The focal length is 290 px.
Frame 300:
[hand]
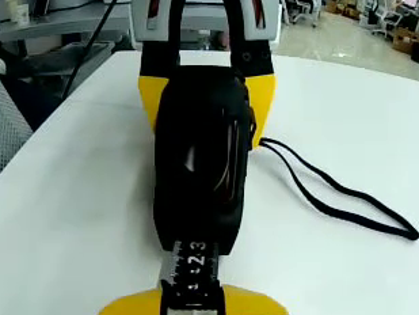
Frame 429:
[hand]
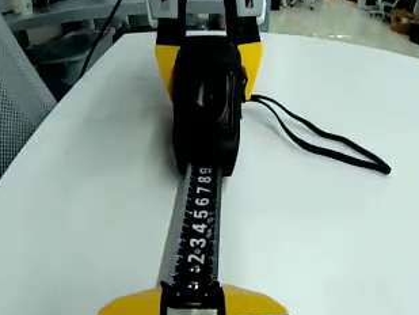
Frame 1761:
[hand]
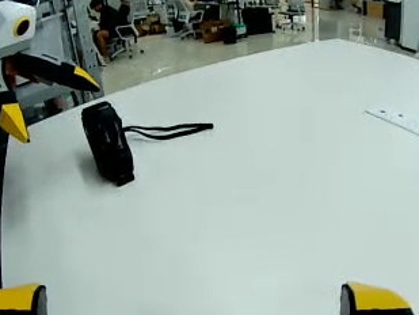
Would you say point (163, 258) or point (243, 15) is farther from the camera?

point (243, 15)

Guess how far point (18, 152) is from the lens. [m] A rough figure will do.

Looks like 0.44m.

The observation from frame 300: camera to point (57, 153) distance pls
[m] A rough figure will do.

Roughly 0.22m from the viewpoint.

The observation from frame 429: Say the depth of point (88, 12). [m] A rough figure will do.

It's about 0.87m away.

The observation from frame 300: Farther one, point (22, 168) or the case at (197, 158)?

Probably point (22, 168).

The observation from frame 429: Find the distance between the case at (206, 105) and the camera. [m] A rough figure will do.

That's 0.19m.

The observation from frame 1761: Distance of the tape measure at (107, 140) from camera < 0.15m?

No

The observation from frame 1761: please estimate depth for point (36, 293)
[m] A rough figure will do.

0.09m from the camera.

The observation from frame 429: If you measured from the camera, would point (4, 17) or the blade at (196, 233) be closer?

The blade at (196, 233) is nearer the lens.

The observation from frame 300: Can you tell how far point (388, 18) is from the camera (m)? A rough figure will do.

About 3.86m from the camera.

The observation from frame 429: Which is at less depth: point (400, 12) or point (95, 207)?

Point (95, 207) is closer to the camera.

